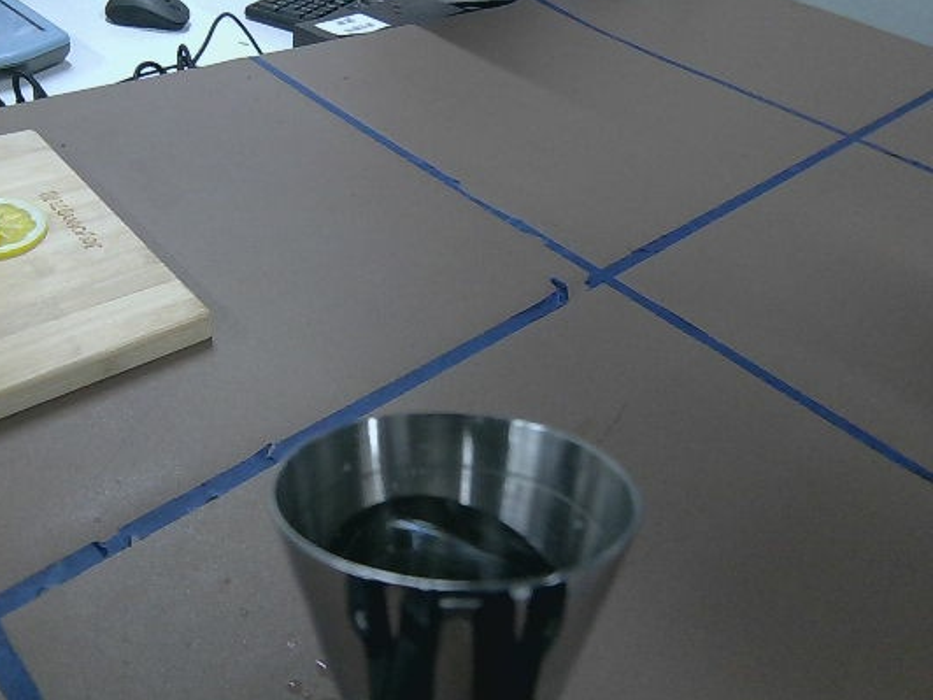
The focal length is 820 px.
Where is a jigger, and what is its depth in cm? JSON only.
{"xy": [460, 541], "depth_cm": 13.2}
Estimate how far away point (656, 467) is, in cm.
39.9
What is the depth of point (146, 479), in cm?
35.9
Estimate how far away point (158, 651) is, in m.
0.298
